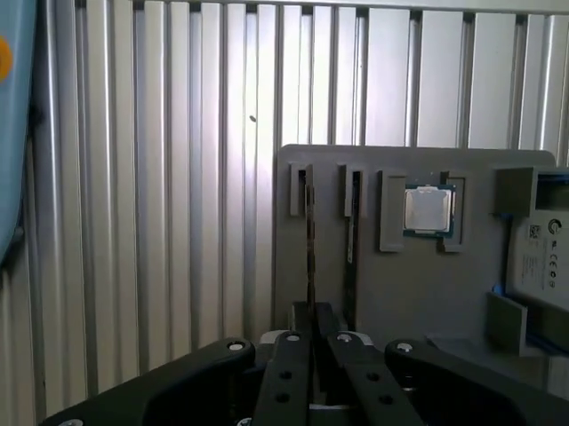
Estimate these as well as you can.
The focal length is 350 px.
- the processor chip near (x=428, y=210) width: 3.3 cm
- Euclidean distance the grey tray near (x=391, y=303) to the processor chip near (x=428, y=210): 7.4 cm
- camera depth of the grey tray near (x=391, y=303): 26.2 cm
